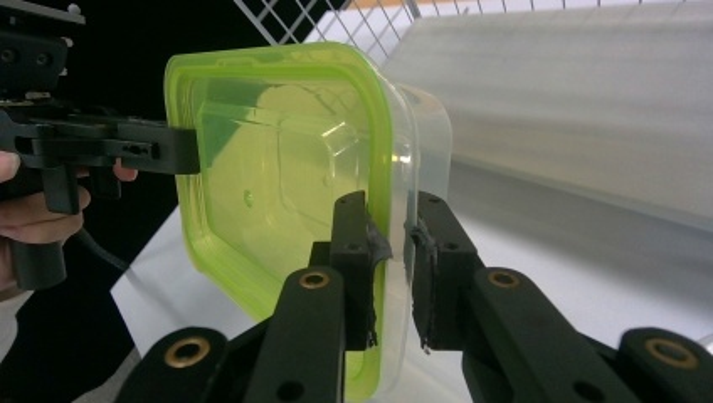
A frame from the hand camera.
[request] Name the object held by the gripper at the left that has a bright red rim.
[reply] The rim is lime green, not red.
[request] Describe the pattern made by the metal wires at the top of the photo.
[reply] The wires cross each other to form an open grid.
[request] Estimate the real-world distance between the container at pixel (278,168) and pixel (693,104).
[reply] About 24 cm.
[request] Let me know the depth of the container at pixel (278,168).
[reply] About 18 cm.
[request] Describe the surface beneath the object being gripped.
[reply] It is a plain white surface, with a dark area beside it on the left.
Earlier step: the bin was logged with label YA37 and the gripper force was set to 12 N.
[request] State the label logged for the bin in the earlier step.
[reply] YA37
